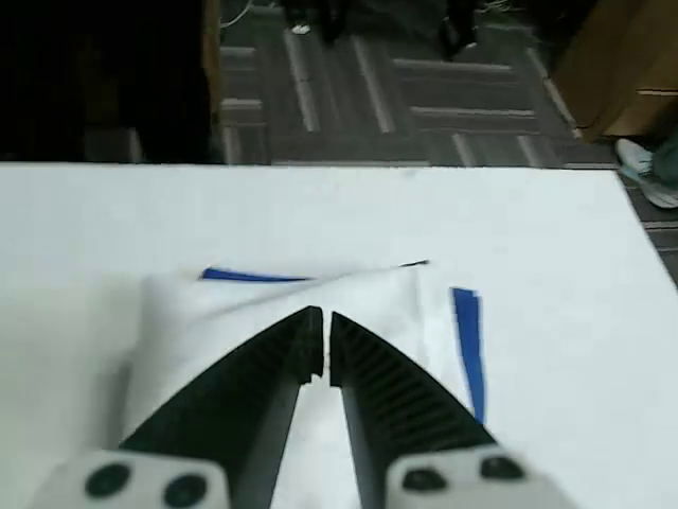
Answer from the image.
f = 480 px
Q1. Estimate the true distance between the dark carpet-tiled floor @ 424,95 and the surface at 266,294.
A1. 145.7 cm

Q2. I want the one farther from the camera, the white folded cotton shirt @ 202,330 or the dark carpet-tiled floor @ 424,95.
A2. the dark carpet-tiled floor

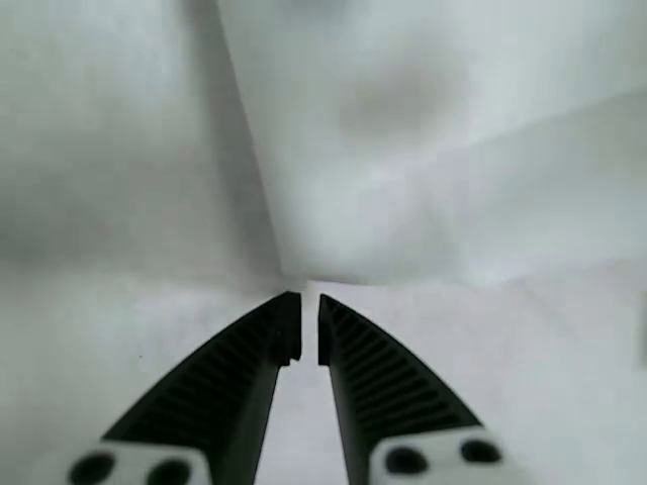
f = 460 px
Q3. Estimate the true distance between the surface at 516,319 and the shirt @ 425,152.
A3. 5.9 cm

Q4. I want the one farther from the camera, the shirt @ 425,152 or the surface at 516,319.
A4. the surface at 516,319

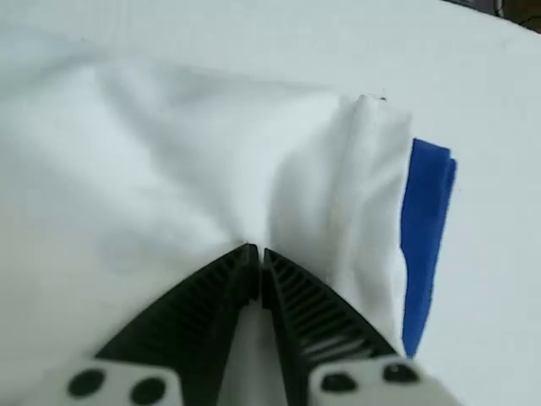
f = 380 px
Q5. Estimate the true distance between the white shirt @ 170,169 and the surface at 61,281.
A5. 5.6 cm

